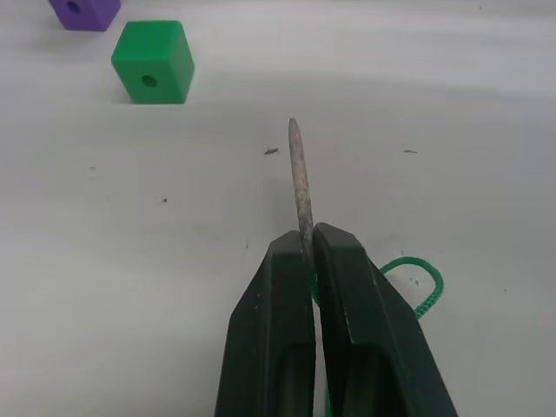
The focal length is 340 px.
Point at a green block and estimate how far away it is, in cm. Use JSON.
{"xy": [153, 64], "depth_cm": 15.7}
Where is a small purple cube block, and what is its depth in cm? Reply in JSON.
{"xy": [78, 15], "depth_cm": 20.6}
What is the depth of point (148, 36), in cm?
16.2
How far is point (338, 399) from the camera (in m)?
0.07
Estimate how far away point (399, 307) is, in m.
0.07
